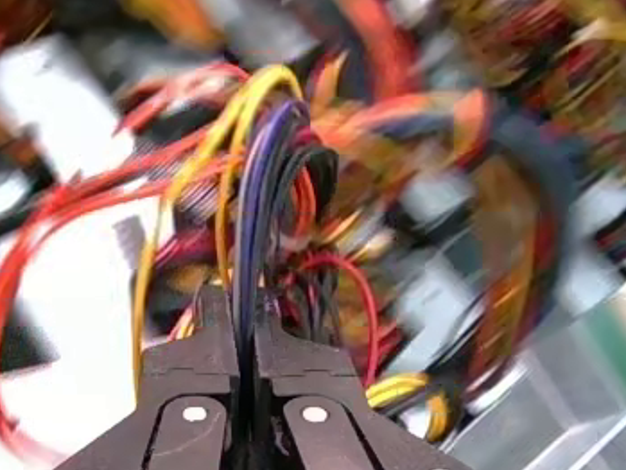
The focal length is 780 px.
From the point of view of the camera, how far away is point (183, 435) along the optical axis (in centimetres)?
10.8

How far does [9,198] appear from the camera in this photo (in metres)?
0.269

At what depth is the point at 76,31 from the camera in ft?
1.020

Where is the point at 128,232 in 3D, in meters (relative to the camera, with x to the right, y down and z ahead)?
(-0.067, -0.001, 0.279)

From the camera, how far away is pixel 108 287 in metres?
0.268

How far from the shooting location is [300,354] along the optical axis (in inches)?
5.51

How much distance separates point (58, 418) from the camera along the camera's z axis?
240 mm

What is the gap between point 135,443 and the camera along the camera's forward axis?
0.106m

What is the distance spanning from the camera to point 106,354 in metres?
0.257

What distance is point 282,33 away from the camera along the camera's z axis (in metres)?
0.341
